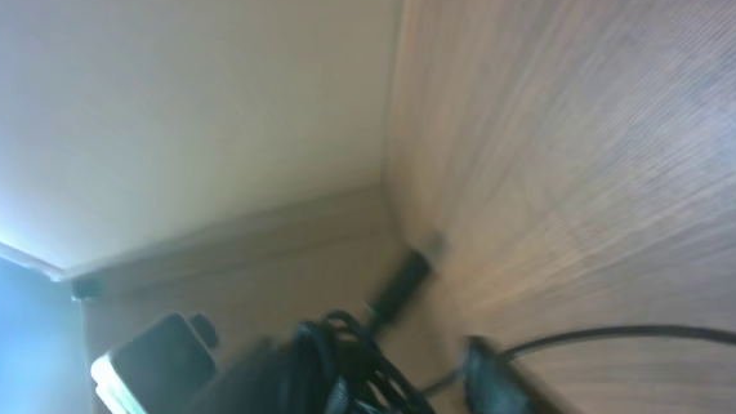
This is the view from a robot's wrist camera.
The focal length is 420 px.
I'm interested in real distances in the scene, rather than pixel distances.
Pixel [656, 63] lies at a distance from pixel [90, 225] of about 0.926 meters.
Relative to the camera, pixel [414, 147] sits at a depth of 0.668 meters.
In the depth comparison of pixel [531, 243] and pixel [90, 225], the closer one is pixel [531, 243].
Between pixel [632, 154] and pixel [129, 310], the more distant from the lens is pixel [129, 310].
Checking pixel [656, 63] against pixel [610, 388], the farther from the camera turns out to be pixel [610, 388].
